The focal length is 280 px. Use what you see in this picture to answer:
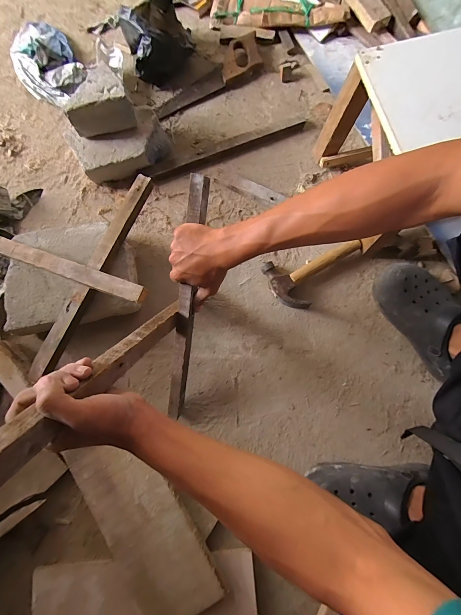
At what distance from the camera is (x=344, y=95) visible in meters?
0.532

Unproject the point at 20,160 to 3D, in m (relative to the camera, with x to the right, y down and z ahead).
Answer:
(-0.515, -0.360, 0.677)

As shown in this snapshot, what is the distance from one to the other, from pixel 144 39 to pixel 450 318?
0.865 metres

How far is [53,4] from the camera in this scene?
0.774 meters

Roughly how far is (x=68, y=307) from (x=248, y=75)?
717 mm

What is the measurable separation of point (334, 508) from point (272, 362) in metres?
0.327

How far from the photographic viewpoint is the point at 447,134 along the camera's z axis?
0.433 meters

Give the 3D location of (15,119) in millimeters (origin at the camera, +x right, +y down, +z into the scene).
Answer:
(-547, -479, 704)

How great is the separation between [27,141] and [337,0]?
0.879 metres

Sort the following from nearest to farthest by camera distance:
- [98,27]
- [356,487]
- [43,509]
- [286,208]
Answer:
[286,208] → [356,487] → [43,509] → [98,27]

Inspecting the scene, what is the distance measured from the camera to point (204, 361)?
58.6 cm

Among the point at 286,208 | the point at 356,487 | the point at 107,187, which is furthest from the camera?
the point at 107,187

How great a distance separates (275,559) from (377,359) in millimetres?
447

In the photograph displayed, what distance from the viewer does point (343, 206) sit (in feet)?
0.960

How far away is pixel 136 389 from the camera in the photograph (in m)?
0.579

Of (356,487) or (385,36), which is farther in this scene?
(385,36)

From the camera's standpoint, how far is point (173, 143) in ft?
2.195

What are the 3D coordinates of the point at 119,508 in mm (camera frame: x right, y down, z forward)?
(-201, 364, 502)

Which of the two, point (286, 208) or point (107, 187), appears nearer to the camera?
point (286, 208)

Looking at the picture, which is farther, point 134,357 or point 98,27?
point 98,27

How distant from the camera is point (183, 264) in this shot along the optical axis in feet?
1.335

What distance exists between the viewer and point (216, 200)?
65.5 cm

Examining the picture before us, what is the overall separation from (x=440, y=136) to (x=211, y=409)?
0.615m
